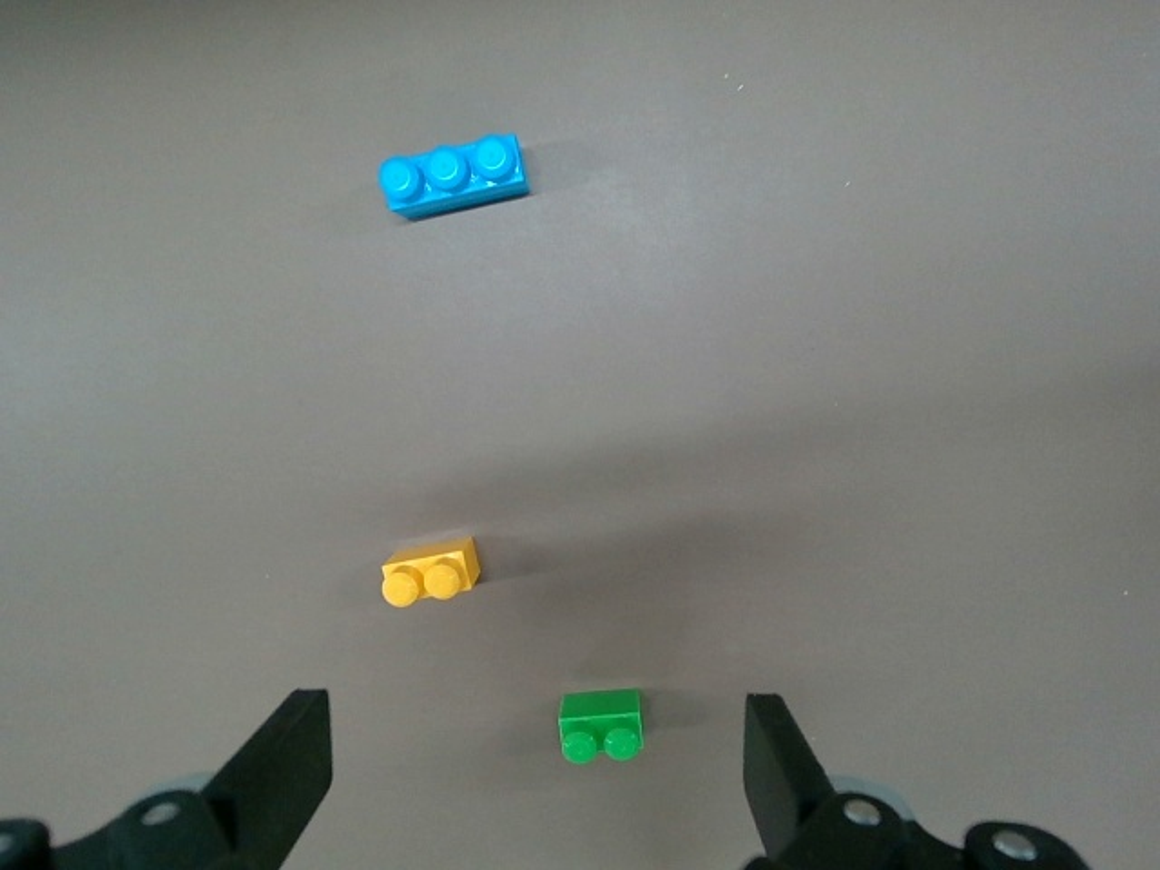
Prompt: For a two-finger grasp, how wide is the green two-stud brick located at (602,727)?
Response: 6.3 centimetres

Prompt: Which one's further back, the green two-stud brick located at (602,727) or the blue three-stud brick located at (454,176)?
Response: The green two-stud brick

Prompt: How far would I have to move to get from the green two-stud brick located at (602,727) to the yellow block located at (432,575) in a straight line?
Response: 17.5 centimetres

